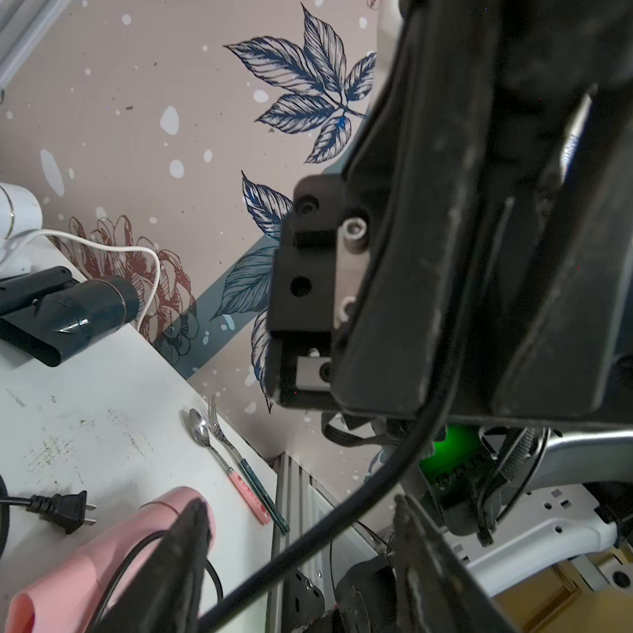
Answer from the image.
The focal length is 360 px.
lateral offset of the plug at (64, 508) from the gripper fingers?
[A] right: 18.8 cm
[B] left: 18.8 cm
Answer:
B
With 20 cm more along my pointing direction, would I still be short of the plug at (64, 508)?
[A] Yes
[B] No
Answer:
B
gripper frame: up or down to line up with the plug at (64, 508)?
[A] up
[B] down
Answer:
B
